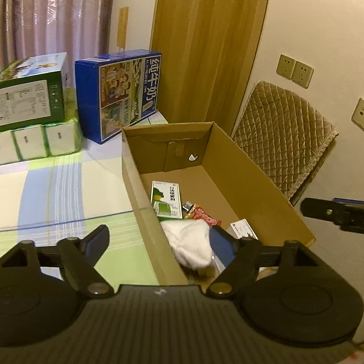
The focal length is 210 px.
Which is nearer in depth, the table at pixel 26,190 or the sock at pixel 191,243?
Closer: the sock

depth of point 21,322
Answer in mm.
Approximately 34 millimetres.

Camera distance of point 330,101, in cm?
I'd say 56.5 centimetres.

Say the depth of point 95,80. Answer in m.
It's roughly 0.415 metres from the lens.

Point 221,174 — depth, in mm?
Somewhere near 476 millimetres.

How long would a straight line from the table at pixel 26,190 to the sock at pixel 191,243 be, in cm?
~38.2 centimetres

